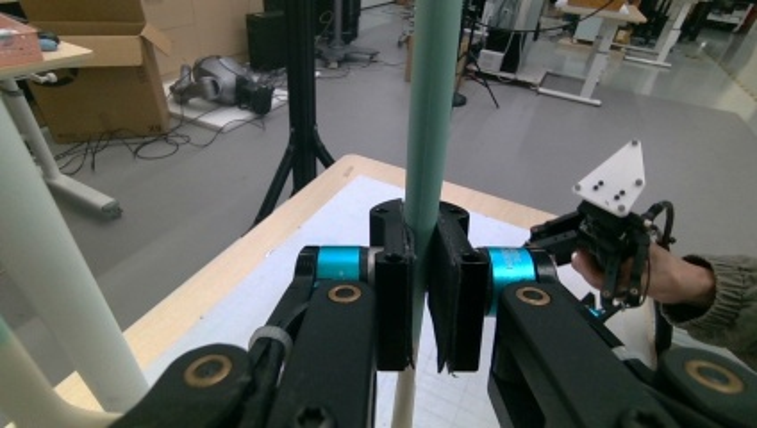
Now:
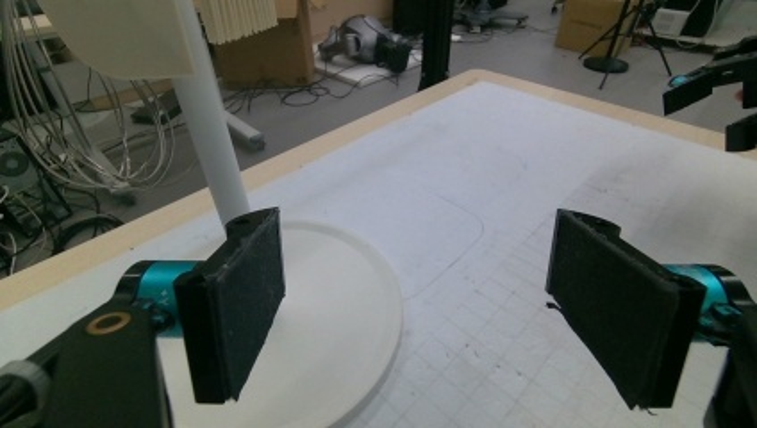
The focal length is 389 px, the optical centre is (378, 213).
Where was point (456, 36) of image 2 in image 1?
[316, 73]
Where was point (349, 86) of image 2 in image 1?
[212, 132]
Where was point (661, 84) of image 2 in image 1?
[493, 115]
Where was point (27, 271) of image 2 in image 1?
out of view
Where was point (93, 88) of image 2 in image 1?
out of view
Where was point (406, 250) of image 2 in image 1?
hidden
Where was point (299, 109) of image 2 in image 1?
[157, 163]
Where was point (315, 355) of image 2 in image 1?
out of view
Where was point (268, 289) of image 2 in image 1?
on the gripper
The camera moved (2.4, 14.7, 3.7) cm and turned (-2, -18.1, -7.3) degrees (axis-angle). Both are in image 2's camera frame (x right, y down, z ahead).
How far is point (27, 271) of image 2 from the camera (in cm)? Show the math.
Same point in image 1: out of view, so can't triangulate
Depth by eye: about 34.9 cm
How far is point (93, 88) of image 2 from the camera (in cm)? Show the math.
Same point in image 1: out of view, so can't triangulate
Depth by eye: about 156.7 cm
